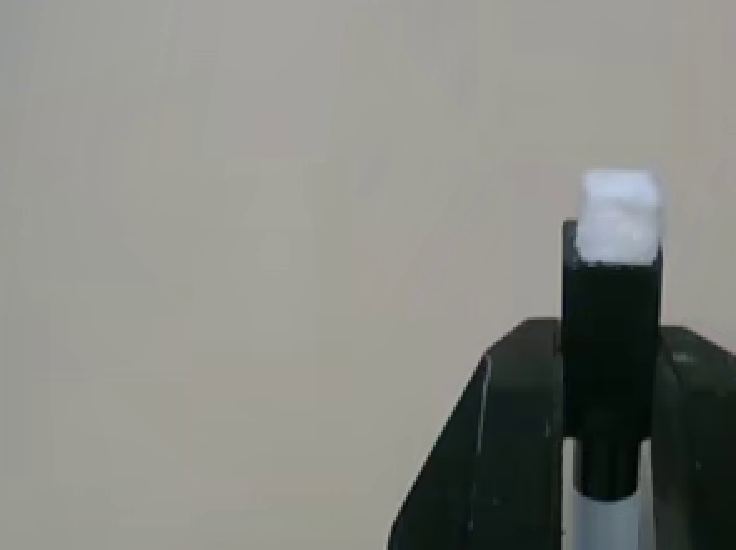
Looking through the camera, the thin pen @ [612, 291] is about 112 mm away.
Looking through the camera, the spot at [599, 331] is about 113 mm away.
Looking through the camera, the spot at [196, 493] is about 202 mm away.
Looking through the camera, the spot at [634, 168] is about 207 mm away.
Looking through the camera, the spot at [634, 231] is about 109 mm away.
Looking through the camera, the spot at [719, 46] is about 210 mm away.
